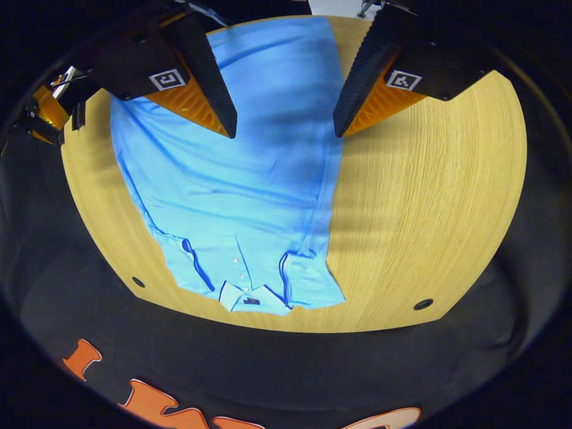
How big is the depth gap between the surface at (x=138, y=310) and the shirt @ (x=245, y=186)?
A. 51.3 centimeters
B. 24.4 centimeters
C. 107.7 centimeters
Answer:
B.
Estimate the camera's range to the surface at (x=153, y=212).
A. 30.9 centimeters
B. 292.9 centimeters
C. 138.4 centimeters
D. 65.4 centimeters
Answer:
A.
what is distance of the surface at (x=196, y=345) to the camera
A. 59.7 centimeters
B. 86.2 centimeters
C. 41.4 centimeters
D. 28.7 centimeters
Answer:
C.
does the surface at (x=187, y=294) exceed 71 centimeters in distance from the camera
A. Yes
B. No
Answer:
B.
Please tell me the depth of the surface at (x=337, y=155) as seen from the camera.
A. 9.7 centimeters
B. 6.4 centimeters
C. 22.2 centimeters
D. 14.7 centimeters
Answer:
C.
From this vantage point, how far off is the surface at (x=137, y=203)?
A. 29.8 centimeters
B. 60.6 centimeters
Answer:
A.
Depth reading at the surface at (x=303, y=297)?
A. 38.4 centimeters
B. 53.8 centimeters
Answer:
A.
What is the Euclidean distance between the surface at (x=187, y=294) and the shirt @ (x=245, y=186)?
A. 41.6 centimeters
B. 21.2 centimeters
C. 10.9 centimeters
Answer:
A.
